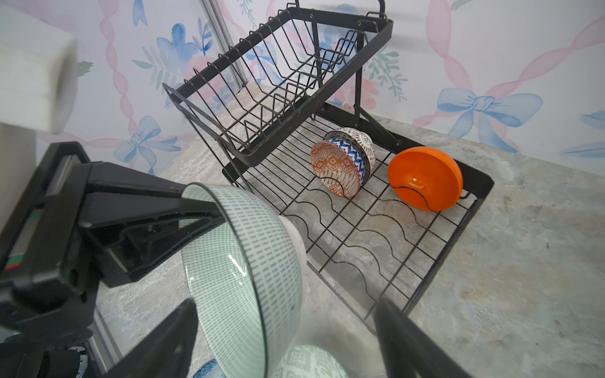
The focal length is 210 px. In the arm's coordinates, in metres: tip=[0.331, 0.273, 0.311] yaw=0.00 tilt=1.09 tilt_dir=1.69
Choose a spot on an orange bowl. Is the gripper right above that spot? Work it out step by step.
Orange bowl: at (423, 168)
Where the gripper would land: (284, 310)
Offset right in the image ≈ 0.188 m
Offset up in the image ≈ 0.211 m
Image right, in the arm's axes = (cos(yaw), sin(yaw)) = (cos(0.00), sin(0.00)) = (1.000, 0.000)
Image up, in the arm's axes = (-sin(yaw), cos(yaw)) = (0.000, 1.000)
Move = offset right × image right + offset up × image up = 0.188 × (1.000, 0.000) + 0.211 × (0.000, 1.000) = (0.188, 0.211) m
Target = tip + move = (0.331, 0.273) + (0.188, 0.211) = (0.519, 0.484) m
Distance to move = √(0.188² + 0.211²) = 0.283 m
Lined up (within 0.02 m)? 0.283 ≥ 0.02, so no
